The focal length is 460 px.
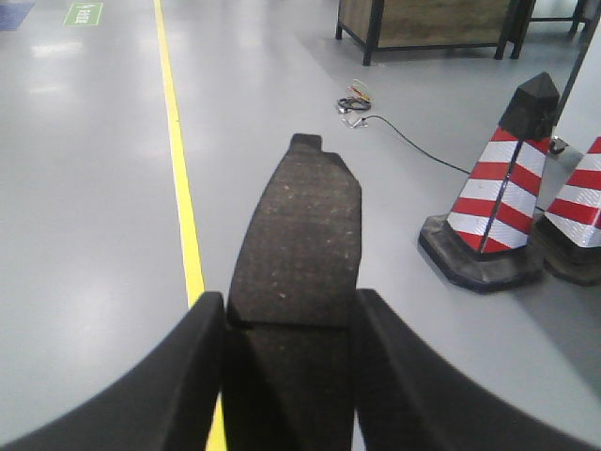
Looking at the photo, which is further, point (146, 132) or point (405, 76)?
point (405, 76)

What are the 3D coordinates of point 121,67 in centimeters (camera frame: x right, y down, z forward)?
(-108.5, -89.9, 302.3)

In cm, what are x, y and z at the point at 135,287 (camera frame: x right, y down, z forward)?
(-48.4, 26.1, 147.1)

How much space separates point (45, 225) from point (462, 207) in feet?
4.867

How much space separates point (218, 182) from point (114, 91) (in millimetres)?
1165

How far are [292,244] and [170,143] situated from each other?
2208mm

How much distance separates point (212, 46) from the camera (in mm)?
3438

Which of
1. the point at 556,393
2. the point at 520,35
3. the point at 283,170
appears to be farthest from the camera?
the point at 520,35

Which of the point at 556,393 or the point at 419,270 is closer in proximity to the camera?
the point at 556,393

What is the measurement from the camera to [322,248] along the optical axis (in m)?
0.122

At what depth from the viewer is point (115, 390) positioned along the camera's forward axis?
78 millimetres

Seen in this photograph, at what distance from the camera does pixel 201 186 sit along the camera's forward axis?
195.0cm

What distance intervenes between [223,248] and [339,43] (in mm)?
2515

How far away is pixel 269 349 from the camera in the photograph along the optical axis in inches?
4.49

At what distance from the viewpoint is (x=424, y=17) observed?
10.303 feet

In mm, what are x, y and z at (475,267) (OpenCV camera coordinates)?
(618, 204, 1537)

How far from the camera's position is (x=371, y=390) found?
3.86 inches

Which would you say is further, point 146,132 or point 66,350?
point 146,132

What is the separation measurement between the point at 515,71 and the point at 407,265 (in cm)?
229.0

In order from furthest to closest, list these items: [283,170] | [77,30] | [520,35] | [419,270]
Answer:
[77,30] > [520,35] > [419,270] > [283,170]

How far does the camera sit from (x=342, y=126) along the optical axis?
247.7 cm

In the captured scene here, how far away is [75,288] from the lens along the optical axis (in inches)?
57.38

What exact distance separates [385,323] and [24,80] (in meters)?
3.225
